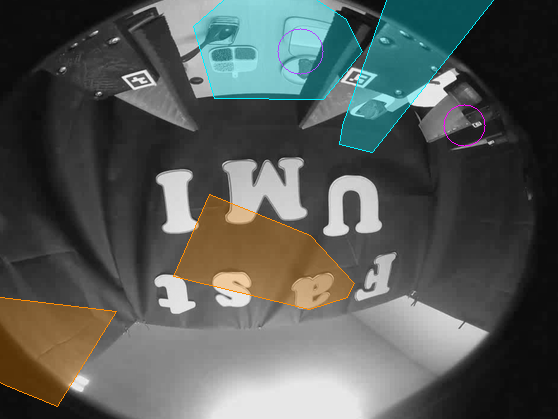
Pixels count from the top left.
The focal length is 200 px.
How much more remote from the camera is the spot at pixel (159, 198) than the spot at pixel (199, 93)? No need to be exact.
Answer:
Around 11 cm deeper.
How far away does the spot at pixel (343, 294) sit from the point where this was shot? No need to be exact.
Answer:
The spot at pixel (343, 294) sits about 92 cm away.
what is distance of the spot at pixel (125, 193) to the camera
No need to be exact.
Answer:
Approximately 63 cm.
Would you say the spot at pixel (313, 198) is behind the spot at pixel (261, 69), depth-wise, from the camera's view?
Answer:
yes
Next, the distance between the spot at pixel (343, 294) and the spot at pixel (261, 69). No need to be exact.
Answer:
Roughly 124 cm in a straight line.
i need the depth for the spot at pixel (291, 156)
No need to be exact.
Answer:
Estimated at 80 cm.
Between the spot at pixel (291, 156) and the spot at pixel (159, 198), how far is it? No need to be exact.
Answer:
Straight line: 61 cm.
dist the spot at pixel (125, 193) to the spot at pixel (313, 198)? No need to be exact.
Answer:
roughly 84 cm
